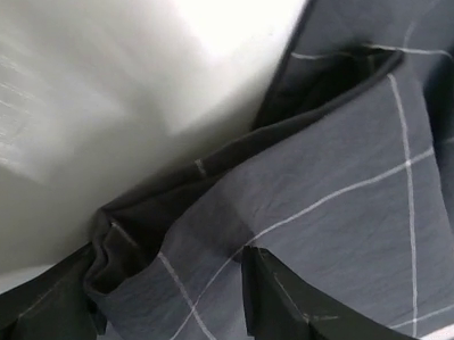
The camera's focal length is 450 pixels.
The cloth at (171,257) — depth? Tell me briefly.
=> Somewhere near 13.4 cm.
